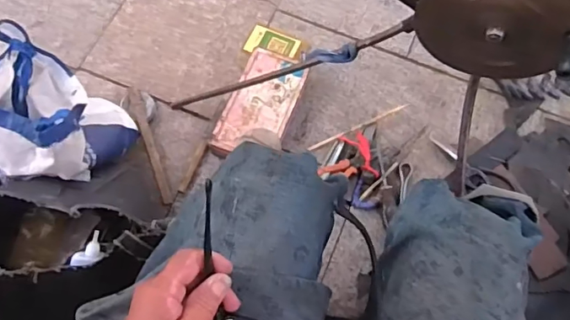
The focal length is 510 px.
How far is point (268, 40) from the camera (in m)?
1.037
